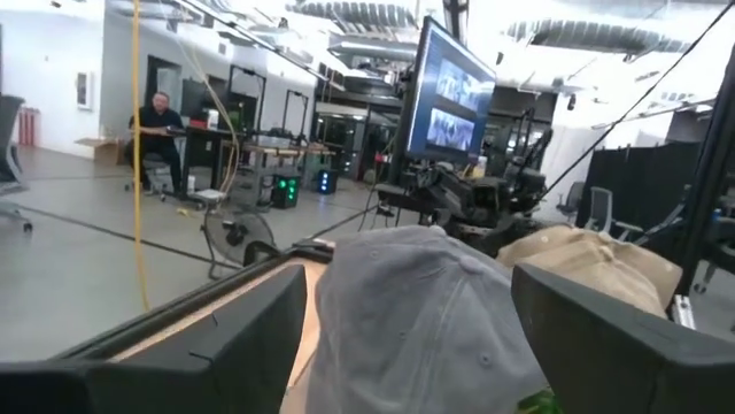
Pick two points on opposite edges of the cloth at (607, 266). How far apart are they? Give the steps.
Physical span ≈ 17.9 cm
Edge pixels: (521, 239), (674, 288)
Apparent span = √((674 − 521)² + (288 − 239)²) = 161 px
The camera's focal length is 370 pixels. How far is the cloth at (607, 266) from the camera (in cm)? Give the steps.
Depth = focal length × physical span / apparent span = 370 × 17.9 / 161 = 41.1 cm
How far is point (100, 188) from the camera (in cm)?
473.1
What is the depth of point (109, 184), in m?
5.02
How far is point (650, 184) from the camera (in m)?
4.34
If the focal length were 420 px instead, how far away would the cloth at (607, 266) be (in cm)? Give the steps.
Depth = focal length × physical span / apparent span = 420 × 17.9 / 161 = 46.7 cm
